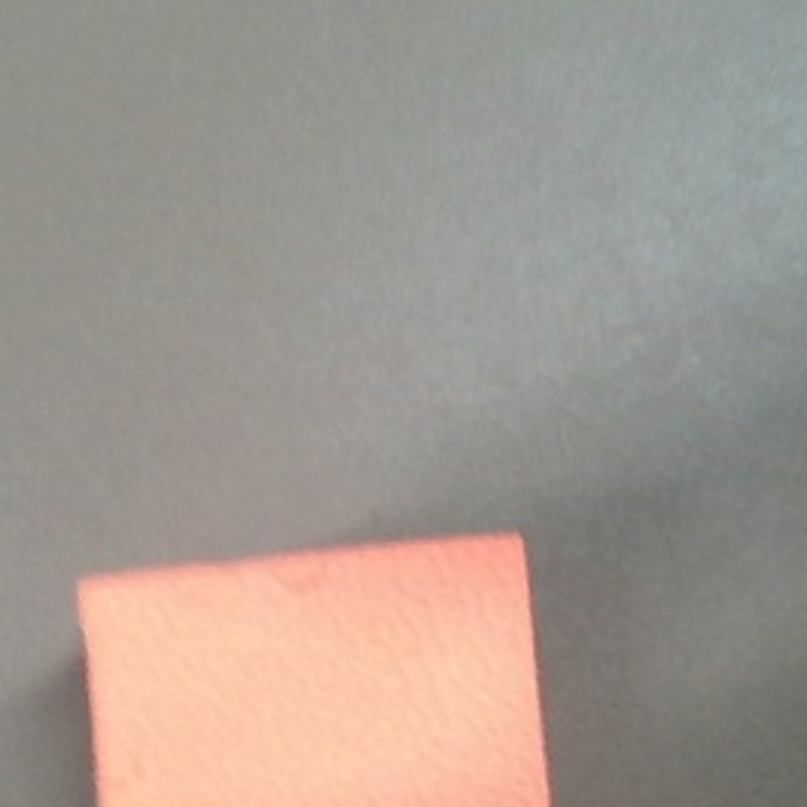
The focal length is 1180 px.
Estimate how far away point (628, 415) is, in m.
0.221
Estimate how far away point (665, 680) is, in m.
0.217
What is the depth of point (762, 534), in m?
0.220
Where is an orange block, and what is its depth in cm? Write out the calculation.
Position in the image: (321, 756)
Endpoints: (100, 806), (542, 759)
Span in the image = sqrt((542 - 100)^2 + (806 - 759)^2) = 444 px
True span ≈ 5.7 cm
Distance = focal length * true span / span in the image = 1180 * 5.7 / 444 = 15.1 cm
